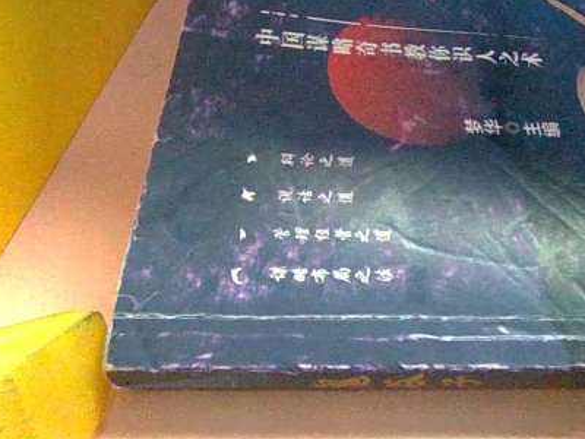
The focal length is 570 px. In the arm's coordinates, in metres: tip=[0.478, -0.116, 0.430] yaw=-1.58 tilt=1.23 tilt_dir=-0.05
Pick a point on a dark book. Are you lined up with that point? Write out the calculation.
Dark book: pixel (492, 125)
Spot straight below the gripper: (382, 346)
Offset right in the picture ≈ 0.023 m
Offset up in the picture ≈ 0.047 m
Picture right, in the arm's axes = (cos(yaw), sin(yaw)) = (cos(-1.58), sin(-1.58)) = (-0.009, -1.000)
Picture up, in the arm's axes = (-sin(yaw), cos(yaw)) = (1.000, -0.009)
Move = offset right × picture right + offset up × picture up = 0.023 × (-0.009, -1.000) + 0.047 × (1.000, -0.009) = (0.047, -0.023) m
New position = tip + move = (0.478, -0.116) + (0.047, -0.023) = (0.525, -0.139) m
Distance to move = √(0.047² + (-0.023)²) = 0.052 m
Lined up (within 0.02 m)? 0.052 ≥ 0.02, so no
